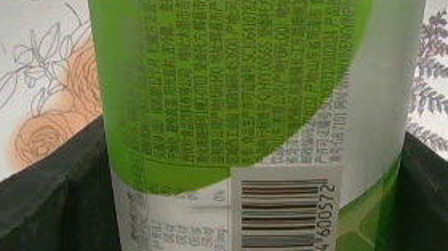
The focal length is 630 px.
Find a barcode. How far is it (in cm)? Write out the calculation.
Location: (285, 227)
Edge pixels: (237, 242), (333, 242)
Apparent size = 333 - 237 = 96 px
True size ≈ 1.6 cm
Depth = focal length × true size / apparent size = 630 × 1.6 / 96 = 10.5 cm
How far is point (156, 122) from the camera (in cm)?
9.4
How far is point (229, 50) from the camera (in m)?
0.09
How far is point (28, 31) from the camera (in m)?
0.29
